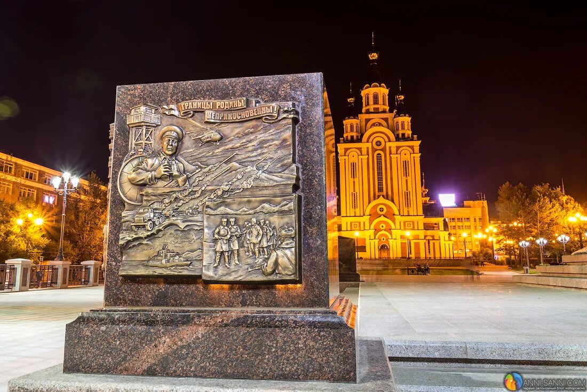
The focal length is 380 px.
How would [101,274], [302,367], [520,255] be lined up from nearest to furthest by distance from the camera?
[302,367]
[101,274]
[520,255]

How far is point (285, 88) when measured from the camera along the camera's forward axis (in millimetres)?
2992

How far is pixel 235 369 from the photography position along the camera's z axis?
251 centimetres

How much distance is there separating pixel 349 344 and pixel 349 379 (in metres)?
0.20

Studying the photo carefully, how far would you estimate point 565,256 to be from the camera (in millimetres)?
18547

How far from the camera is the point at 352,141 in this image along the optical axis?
217 ft

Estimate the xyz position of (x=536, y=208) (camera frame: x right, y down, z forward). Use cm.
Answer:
(2735, 135, 4250)

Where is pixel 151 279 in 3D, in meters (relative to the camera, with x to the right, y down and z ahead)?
(-1.08, 0.63, 2.87)

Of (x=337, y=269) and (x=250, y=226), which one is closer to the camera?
(x=250, y=226)

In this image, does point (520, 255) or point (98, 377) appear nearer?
point (98, 377)

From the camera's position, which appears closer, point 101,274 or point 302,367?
point 302,367

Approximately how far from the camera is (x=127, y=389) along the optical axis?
7.63 feet

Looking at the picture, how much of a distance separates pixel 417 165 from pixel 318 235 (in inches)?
2553

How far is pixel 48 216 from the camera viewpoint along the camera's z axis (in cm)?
3291

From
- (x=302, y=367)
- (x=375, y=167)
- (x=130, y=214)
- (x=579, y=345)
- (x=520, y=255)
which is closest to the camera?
(x=302, y=367)

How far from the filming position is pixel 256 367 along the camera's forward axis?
249 centimetres

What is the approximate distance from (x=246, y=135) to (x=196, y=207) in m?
0.68

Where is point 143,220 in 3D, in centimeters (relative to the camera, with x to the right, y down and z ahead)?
(-115, 19, 290)

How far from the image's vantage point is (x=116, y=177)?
119 inches

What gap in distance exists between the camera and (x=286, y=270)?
2688mm

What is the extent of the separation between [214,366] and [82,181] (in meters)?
44.3

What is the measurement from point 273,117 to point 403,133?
220ft

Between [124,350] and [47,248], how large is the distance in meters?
32.6
